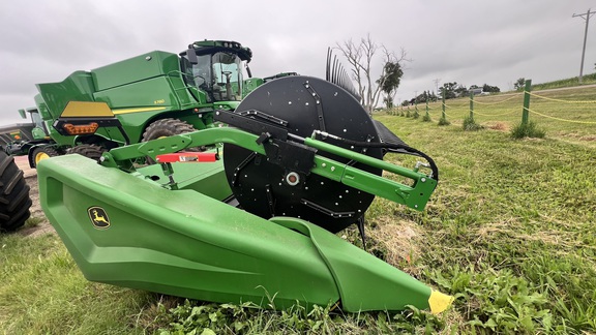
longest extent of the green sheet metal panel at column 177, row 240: 2.22 meters
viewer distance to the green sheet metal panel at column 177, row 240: 2.29 meters
